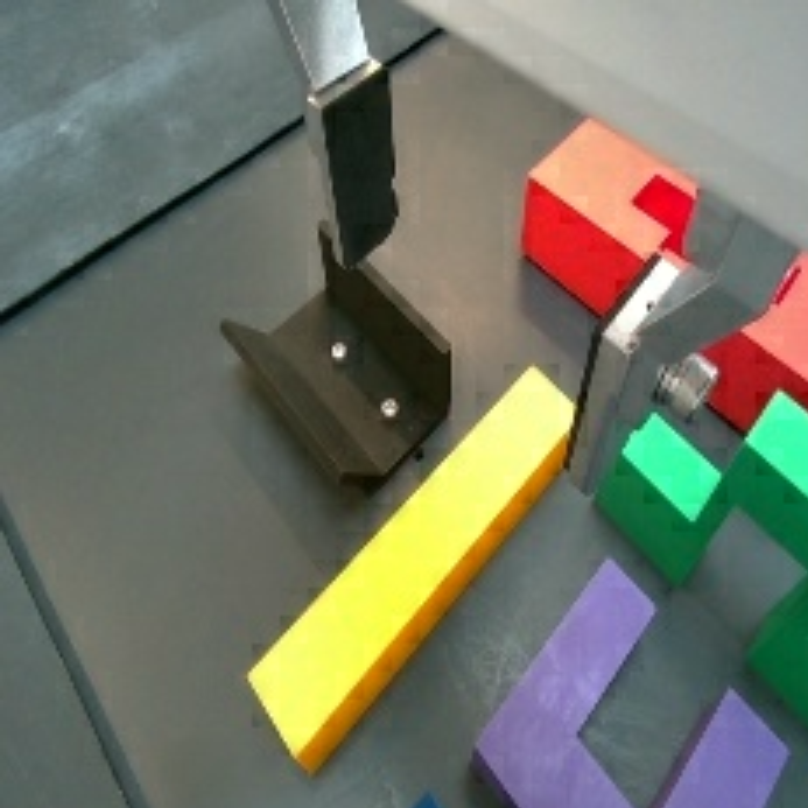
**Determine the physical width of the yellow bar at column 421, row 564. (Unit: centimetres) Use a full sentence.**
The width across the yellow bar at column 421, row 564 works out to 5.0 cm.

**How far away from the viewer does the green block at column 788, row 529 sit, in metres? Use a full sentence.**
The z-distance from the camera to the green block at column 788, row 529 is 0.229 m.

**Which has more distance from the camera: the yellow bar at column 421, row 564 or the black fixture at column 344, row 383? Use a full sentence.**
Of the black fixture at column 344, row 383 and the yellow bar at column 421, row 564, the camera is farther from the black fixture.

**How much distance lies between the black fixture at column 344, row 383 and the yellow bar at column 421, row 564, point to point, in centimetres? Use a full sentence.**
The straight-line distance between the black fixture at column 344, row 383 and the yellow bar at column 421, row 564 is 12.7 cm.

